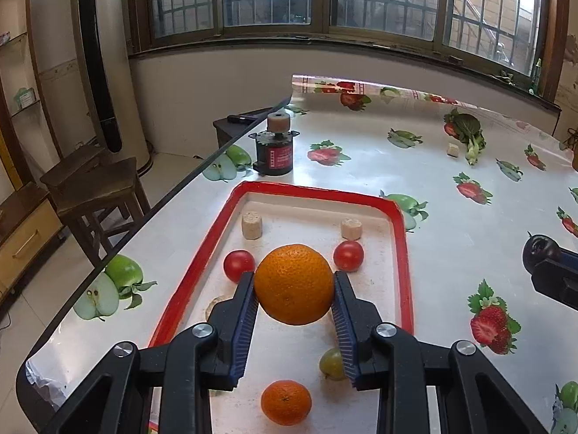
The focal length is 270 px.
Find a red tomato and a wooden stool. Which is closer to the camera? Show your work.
Red tomato: at (349, 254), depth ~ 26.1 cm
Wooden stool: at (108, 187), depth ~ 87.5 cm
Depths: 26.1 < 87.5
Closer to the camera: red tomato
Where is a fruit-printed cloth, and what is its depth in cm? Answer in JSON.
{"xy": [471, 209], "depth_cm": 35.4}
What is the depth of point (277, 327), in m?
0.226
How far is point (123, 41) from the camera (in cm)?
128.6
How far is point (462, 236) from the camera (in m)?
0.312
